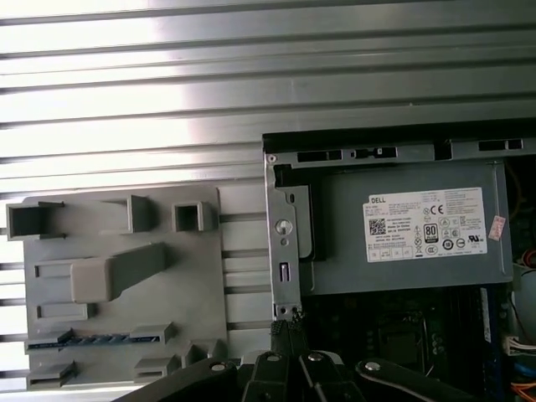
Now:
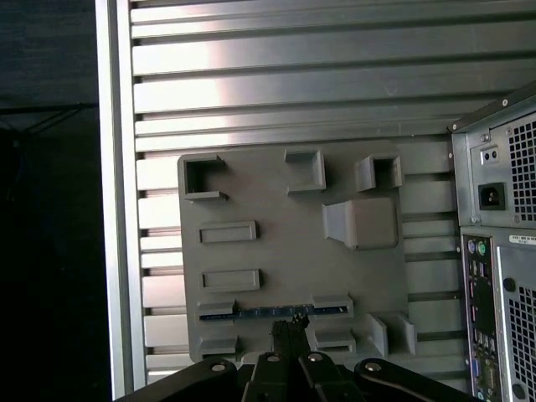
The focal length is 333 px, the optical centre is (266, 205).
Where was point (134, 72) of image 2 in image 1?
out of view
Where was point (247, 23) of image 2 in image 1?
[88, 75]
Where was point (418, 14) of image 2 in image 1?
[243, 67]
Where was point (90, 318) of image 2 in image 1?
hidden
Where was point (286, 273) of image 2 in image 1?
[116, 304]
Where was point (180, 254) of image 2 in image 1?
[24, 287]
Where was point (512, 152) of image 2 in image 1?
hidden
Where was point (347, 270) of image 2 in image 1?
[171, 301]
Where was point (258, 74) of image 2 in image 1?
[97, 122]
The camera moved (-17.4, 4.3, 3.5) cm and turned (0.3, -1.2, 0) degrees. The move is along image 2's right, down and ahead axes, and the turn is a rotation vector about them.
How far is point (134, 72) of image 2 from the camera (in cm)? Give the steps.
Same point in image 1: out of view, so can't triangulate
Depth by eye ≈ 34.3 cm
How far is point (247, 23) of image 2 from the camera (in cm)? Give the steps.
Same point in image 1: (88, 75)
Lens distortion: small
Without the rotation = (88, 75) rotated by (-0.3, 1.2, 0) degrees = (97, 78)
Disparity in x = 97 − 247 = -150 px
Pixels from centre = 97 − 266 = -169 px
Depth = (focal length × move right − pixels from centre × move ahead) ÷ disparity = (333 × (-17.4) − (-169) × 3.5) ÷ (-150) = (-5794.2 − (-591.5)) ÷ (-150) = -5202.7 ÷ (-150) = 34.7 cm
